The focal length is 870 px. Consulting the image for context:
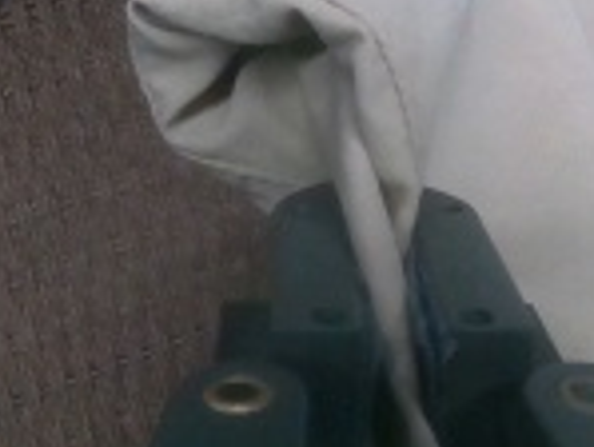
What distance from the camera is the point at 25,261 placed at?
368 millimetres

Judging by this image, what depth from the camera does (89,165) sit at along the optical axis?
373 millimetres

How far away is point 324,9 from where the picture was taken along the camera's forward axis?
9.7cm

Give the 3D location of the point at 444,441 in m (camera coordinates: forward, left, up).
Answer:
(0.083, -0.014, -0.021)

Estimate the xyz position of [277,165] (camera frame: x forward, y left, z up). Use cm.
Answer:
(12.4, 0.3, 0.8)

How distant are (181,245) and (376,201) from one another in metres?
0.29

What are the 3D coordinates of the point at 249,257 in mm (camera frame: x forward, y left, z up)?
(378, 21, -15)

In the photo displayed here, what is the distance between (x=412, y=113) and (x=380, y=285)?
2.1 cm

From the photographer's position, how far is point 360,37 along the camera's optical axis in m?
0.10

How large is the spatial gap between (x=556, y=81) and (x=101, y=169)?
0.27 m

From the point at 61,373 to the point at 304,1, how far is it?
0.990 ft

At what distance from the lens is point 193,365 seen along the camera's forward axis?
1.228 ft

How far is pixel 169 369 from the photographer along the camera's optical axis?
37.3 cm

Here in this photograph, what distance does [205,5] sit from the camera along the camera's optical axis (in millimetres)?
102

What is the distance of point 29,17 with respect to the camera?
373 mm

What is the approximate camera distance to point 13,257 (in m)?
0.37
